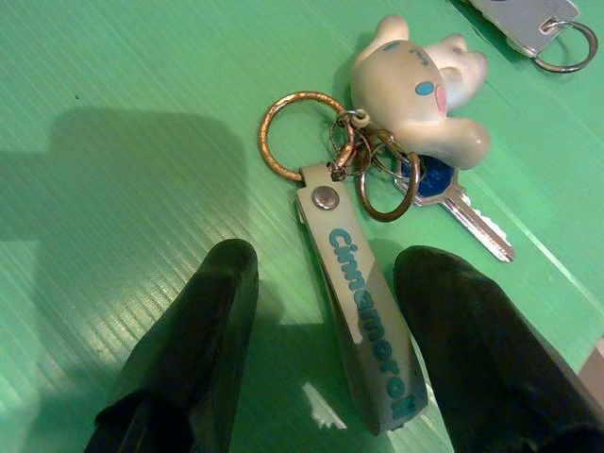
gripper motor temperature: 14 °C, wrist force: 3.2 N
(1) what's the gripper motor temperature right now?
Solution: 14 °C
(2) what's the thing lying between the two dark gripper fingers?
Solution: a pale strap with blue lettering
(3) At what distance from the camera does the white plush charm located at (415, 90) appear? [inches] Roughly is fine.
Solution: Approx. 4 in.
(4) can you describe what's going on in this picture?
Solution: two dark gripper fingers are reaching down on either side of a keychain on a shiny green surface. the keychain has a pale strap, some metal rings, a white character charm and a key. part of another metal item with a ring shows in the top right corner.
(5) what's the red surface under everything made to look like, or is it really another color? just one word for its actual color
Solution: green
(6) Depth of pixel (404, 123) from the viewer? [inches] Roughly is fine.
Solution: Approx. 4 in.
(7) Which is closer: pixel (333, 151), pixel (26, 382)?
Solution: Pixel (26, 382).
